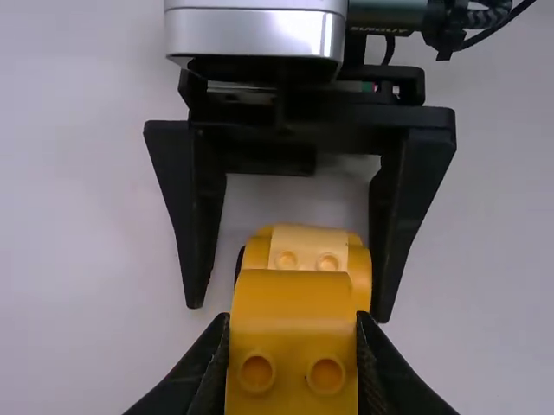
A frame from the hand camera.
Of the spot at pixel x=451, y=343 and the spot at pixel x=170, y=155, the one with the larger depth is the spot at pixel x=451, y=343.
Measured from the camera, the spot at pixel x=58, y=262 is eighteen centimetres away.
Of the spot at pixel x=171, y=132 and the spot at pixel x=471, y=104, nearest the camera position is the spot at pixel x=171, y=132.
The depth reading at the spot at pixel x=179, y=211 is fourteen centimetres.
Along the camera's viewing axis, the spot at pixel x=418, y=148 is thirteen centimetres out.
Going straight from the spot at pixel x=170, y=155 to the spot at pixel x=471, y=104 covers nineteen centimetres.
